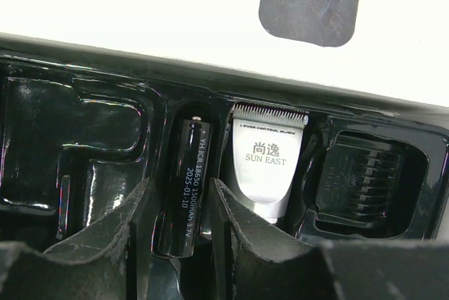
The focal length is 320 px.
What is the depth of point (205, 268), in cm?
17.2
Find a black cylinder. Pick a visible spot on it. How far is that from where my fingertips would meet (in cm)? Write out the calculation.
Where the fingertips would meet: at (182, 187), depth ≈ 14.9 cm
Black cylinder: at (186, 192), depth ≈ 15.3 cm
Forward = object depth − fingertip depth = 15.3 − 14.9 = 0.4 cm
Right of the fingertips ≈ 0.2 cm
Down from the fingertips ≈ 0.3 cm
Straight-line distance = √(forward² + right² + down²) = √(0.4² + 0.2² + 0.3²) = 0.5 cm
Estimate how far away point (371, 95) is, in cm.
15.0
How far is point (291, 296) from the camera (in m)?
0.049
